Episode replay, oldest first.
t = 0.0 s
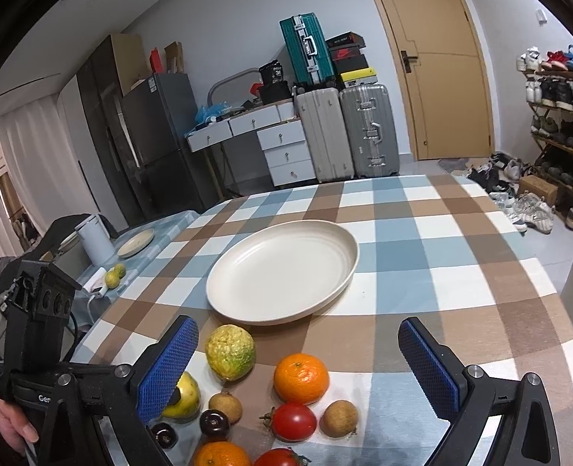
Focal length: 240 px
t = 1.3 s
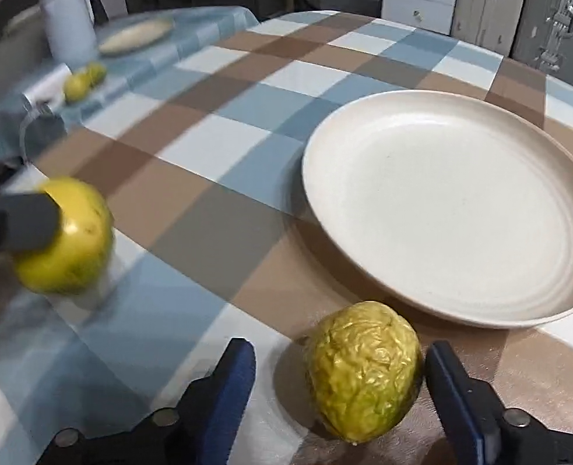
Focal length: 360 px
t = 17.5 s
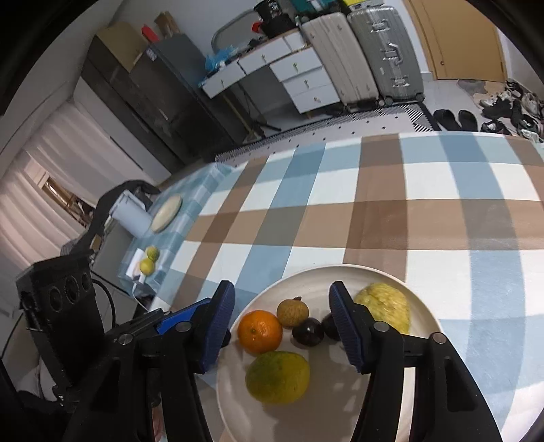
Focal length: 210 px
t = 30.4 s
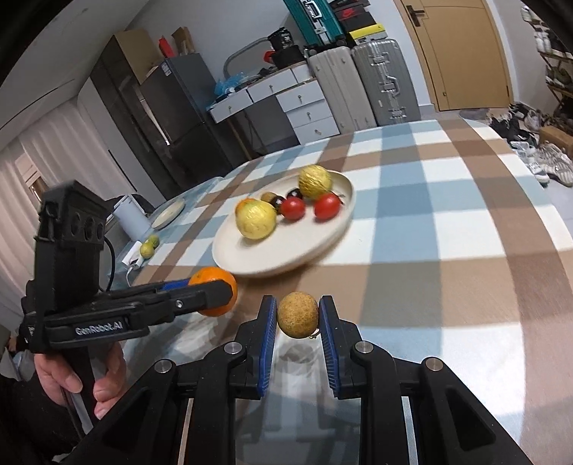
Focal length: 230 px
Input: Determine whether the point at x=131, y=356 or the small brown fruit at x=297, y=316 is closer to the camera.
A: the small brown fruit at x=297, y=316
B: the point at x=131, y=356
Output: A
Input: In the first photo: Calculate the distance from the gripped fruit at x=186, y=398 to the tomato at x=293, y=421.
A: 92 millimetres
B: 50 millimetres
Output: A
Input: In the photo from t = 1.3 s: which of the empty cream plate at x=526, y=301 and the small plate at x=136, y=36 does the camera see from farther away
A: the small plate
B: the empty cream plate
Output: A
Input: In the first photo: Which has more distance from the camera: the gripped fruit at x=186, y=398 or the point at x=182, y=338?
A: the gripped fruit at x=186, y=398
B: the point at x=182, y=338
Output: A
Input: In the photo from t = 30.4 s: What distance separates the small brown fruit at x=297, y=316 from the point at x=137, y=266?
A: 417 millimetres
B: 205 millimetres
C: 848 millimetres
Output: C
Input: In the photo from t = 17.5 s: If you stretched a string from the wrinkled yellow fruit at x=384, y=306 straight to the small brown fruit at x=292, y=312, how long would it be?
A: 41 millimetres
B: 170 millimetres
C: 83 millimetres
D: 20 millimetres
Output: C
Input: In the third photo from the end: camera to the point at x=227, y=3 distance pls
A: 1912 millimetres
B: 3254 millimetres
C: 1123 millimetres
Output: A
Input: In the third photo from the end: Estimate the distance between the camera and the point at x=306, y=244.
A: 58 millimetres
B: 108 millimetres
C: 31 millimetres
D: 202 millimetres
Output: D
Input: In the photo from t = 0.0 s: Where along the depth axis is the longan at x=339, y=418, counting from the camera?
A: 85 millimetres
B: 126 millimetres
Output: B
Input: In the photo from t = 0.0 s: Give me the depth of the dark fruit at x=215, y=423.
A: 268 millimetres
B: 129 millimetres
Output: B
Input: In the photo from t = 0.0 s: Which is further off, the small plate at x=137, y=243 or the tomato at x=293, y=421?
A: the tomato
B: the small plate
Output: B
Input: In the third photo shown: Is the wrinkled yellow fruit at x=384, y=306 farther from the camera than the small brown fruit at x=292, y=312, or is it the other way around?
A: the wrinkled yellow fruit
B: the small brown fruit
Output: B
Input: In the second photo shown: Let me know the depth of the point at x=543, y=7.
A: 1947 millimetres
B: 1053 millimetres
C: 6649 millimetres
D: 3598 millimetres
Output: B
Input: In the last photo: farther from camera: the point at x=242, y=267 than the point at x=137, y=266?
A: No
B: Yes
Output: A
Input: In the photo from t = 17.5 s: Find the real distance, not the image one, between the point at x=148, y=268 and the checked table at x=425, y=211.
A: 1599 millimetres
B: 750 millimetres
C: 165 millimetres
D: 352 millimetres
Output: B
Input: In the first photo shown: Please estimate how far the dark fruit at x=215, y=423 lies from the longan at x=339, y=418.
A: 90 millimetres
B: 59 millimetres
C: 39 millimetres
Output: A
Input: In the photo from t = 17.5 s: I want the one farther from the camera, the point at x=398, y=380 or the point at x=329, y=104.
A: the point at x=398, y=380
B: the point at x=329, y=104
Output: B
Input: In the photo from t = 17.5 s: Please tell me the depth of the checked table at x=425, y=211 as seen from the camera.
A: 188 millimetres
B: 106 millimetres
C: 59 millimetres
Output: A
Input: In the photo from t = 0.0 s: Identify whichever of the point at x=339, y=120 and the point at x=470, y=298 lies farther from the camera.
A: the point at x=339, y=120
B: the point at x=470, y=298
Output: A
